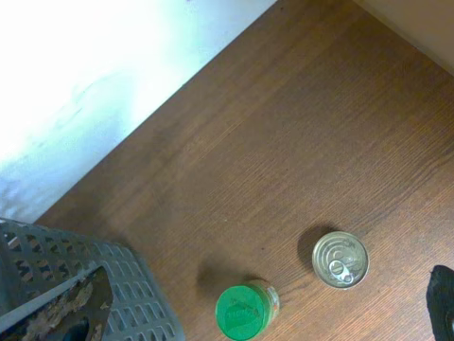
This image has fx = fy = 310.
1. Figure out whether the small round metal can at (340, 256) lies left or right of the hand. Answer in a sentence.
To bring the tool in line with the small round metal can at (340, 256), nudge it right.
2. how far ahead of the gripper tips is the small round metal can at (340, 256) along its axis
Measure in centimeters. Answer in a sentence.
The along-axis distance from the fingertips to the small round metal can at (340, 256) works out to 25.9 centimeters.
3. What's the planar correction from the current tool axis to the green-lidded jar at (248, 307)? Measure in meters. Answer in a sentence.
Aligning the claw with the green-lidded jar at (248, 307) in the end effector's frame takes 0.030 meters left and 0.242 meters down.
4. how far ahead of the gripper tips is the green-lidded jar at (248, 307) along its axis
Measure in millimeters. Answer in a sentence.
Measured along the approach axis, the fingertips are short of the green-lidded jar at (248, 307) by 202 millimeters.
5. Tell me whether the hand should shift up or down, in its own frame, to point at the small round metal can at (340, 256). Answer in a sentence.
To aim directly at the small round metal can at (340, 256), the end effector must shift, in its own frame, down.
